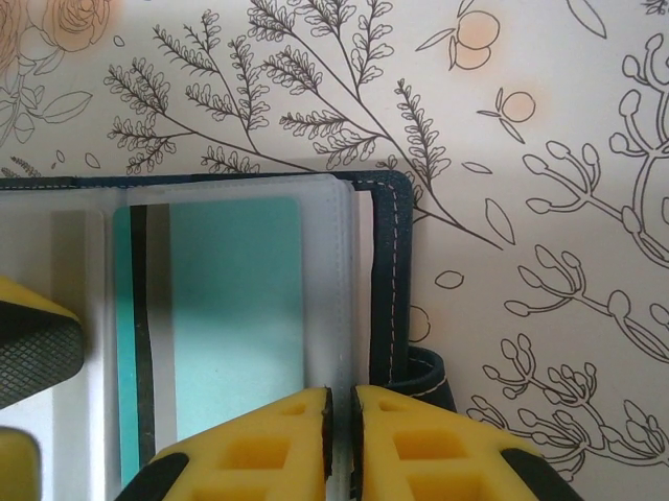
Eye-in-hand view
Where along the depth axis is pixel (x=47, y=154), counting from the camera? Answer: Roughly 13.0 cm.
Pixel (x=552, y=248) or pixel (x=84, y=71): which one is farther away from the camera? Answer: Pixel (x=84, y=71), by depth.
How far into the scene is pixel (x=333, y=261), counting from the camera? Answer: 9.1 cm or so.
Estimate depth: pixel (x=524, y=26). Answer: The camera is 9.0 cm from pixel (x=524, y=26).
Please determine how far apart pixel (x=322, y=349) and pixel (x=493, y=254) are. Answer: About 4.4 cm apart.
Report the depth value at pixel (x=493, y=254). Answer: 9.2 cm, roughly.
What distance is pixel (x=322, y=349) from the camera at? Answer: Maybe 9.2 cm.
